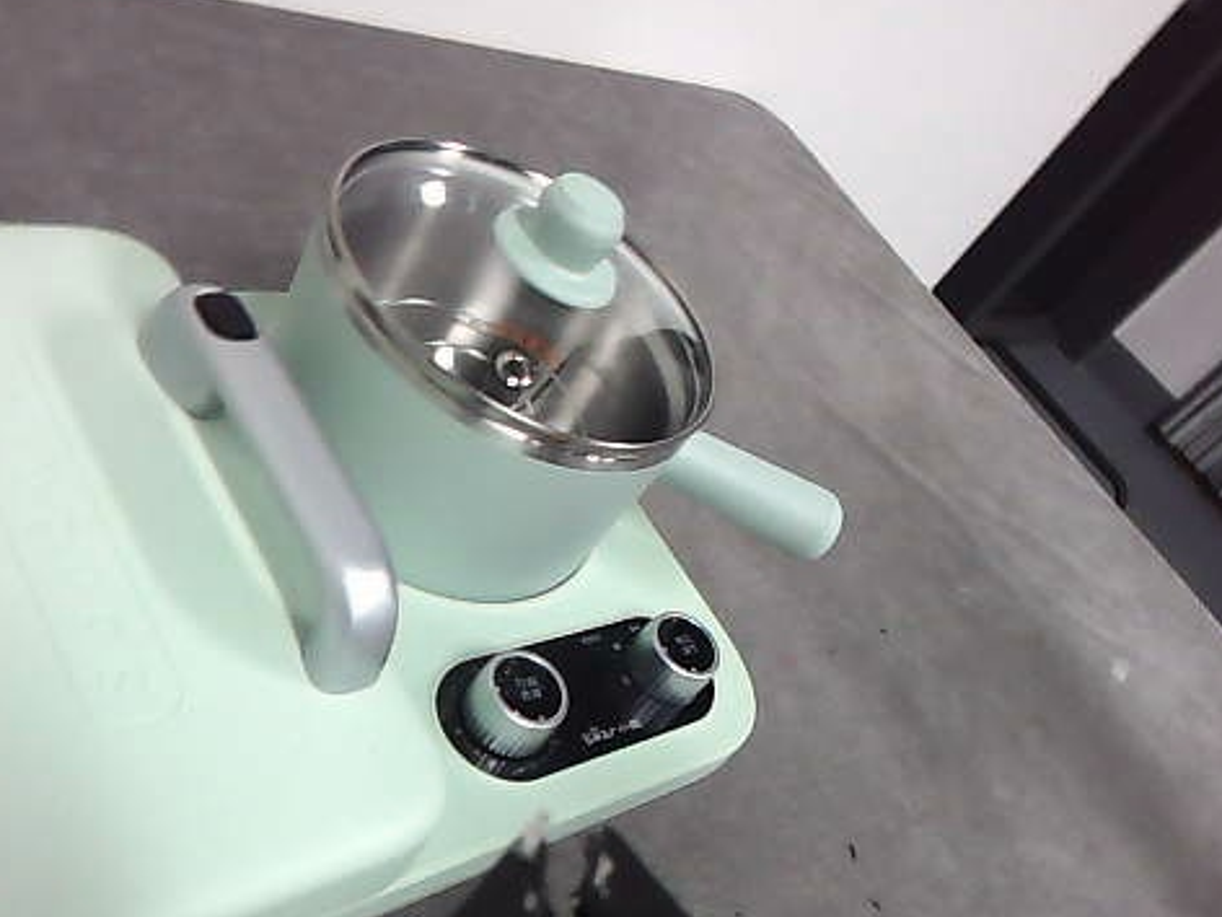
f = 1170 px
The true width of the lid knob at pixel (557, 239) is 1.7 inches.
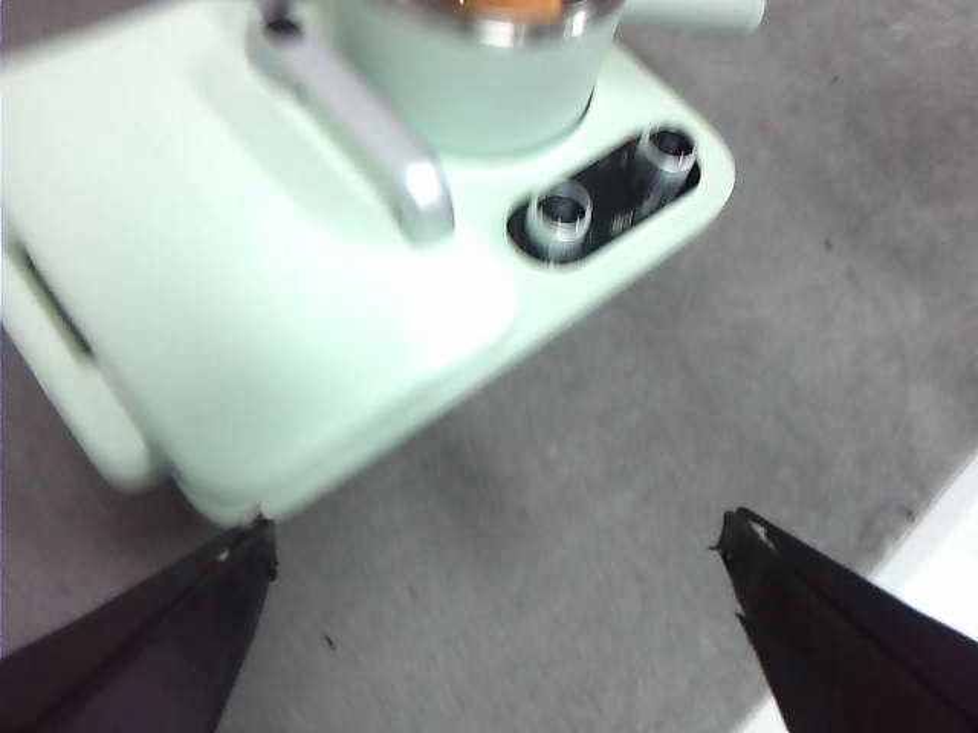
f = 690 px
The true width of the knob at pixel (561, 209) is 1.4 inches.
